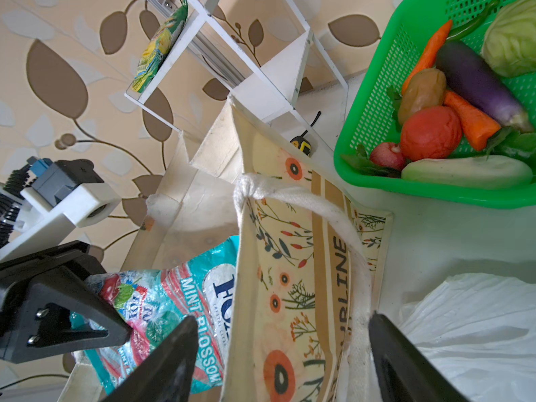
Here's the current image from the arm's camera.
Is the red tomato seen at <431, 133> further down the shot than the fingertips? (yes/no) no
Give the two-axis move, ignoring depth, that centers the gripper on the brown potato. right: 21.7 centimetres / up: 7.1 centimetres
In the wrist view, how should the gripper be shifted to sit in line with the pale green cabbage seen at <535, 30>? right: 28.7 centimetres / up: 13.1 centimetres
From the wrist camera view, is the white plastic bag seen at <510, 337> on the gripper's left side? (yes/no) no
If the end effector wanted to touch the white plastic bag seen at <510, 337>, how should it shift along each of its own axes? right: 20.7 centimetres / down: 11.1 centimetres / forward: 6.7 centimetres
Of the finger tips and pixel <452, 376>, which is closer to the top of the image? the finger tips
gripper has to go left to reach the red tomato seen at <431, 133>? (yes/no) no
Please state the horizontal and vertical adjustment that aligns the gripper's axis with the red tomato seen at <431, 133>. right: 20.0 centimetres / up: 2.2 centimetres
